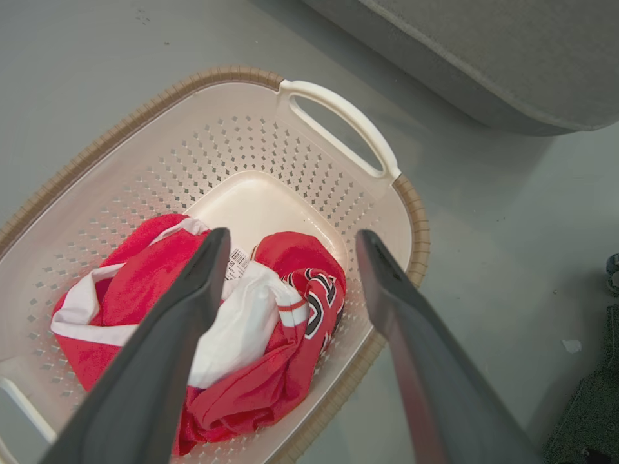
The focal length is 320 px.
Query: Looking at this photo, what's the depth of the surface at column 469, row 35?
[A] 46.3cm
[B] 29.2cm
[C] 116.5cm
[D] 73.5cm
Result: B
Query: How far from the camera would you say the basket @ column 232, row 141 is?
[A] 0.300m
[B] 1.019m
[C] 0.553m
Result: A
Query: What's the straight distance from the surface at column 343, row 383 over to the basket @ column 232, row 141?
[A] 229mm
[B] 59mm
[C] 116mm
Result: A
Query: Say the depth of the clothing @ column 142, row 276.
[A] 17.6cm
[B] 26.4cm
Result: B
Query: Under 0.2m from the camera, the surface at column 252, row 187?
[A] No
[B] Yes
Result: A
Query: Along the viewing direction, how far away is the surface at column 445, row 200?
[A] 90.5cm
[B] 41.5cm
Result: B
